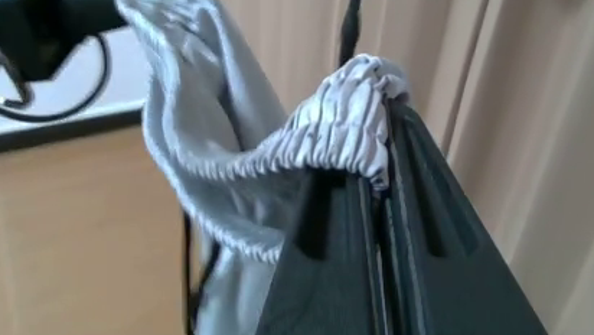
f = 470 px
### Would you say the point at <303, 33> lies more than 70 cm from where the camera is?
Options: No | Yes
Yes

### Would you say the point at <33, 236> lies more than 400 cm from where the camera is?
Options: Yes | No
No

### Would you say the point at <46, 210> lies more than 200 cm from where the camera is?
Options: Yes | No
No

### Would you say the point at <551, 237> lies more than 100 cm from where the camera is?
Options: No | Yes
No

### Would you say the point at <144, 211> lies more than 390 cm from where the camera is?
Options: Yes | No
No

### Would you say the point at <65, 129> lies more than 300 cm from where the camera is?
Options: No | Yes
No

